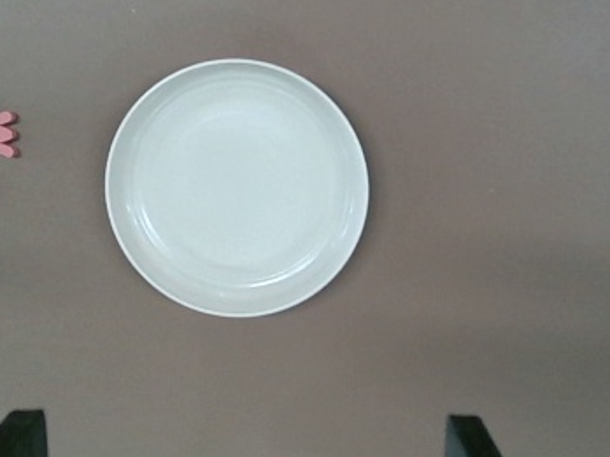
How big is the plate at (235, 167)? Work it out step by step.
Real span ~ 19.8 cm
Opposite edges: (106, 188), (367, 188)
Apparent span = 367 - 106 = 261 px
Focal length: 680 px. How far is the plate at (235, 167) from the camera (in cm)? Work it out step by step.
Distance from the camera = focal length * real span / apparent span = 680 * 19.8 / 261 = 51.6 cm
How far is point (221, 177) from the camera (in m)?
0.530
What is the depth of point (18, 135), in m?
0.537
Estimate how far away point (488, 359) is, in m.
0.553
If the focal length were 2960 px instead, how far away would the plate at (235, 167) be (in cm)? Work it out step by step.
Distance from the camera = focal length * real span / apparent span = 2960 * 19.8 / 261 = 224.6 cm
